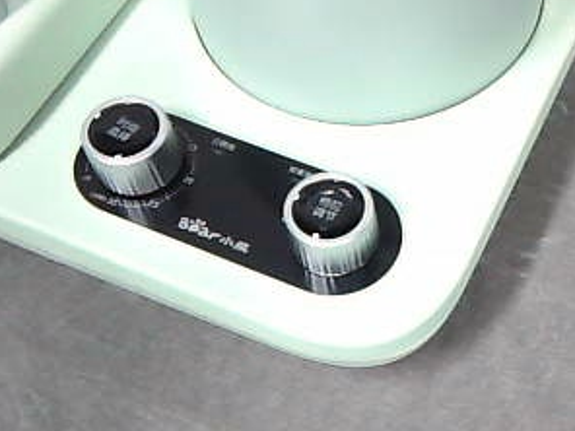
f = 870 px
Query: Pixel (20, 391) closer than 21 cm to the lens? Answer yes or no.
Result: no
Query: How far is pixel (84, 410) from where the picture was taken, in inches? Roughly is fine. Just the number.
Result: 14
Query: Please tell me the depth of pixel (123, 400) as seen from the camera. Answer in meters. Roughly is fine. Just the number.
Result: 0.37
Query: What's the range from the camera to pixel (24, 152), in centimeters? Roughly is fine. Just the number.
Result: 37
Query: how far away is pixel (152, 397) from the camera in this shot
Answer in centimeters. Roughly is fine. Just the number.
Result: 36
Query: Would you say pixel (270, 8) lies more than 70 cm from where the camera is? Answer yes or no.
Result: no
